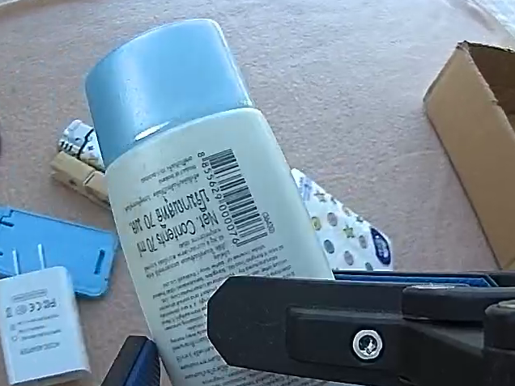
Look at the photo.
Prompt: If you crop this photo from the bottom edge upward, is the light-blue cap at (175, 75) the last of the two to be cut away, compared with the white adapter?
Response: Yes.

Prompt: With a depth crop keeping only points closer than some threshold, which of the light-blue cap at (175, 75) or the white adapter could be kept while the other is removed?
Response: The light-blue cap.

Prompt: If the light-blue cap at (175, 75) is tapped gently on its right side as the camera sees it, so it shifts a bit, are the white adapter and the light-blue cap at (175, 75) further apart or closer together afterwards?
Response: Closer together.

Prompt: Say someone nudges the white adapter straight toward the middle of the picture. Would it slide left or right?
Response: Right.

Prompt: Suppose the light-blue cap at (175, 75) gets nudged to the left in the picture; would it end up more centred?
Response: No.

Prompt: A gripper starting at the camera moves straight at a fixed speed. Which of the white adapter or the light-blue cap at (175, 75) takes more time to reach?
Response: The white adapter.

